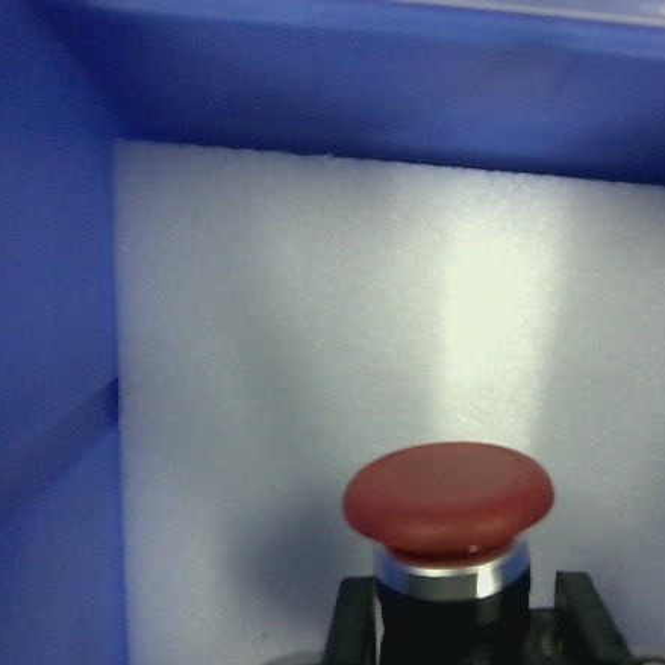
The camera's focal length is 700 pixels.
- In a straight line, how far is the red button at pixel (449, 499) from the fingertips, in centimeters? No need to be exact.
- Around 5 centimeters, I'd say.
